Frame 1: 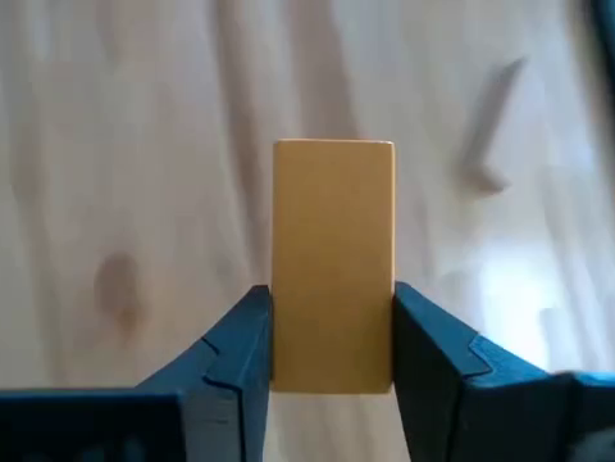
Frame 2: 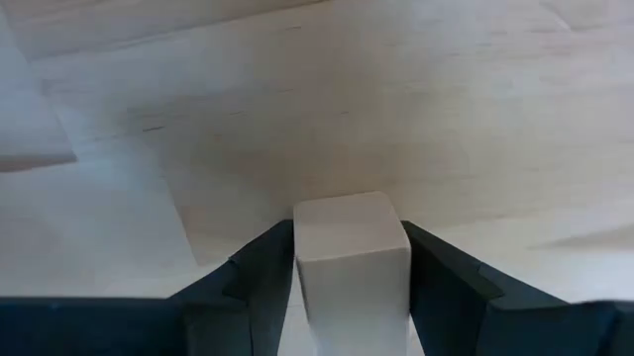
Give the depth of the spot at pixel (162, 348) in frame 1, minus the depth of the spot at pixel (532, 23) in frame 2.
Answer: 3.9 in
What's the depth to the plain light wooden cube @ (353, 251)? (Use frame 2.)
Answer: approx. 3.2 in
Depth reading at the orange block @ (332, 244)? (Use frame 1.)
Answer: approx. 3.8 in
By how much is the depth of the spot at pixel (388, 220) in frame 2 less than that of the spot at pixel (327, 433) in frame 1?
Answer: 5.1 in
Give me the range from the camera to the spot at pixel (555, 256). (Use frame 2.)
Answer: approx. 5.1 in
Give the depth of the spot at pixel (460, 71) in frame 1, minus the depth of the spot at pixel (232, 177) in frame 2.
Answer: 8.9 in
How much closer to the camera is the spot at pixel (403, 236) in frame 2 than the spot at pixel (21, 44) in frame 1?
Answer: 3.6 in
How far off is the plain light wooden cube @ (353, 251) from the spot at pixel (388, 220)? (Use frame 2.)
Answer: approx. 0.7 in
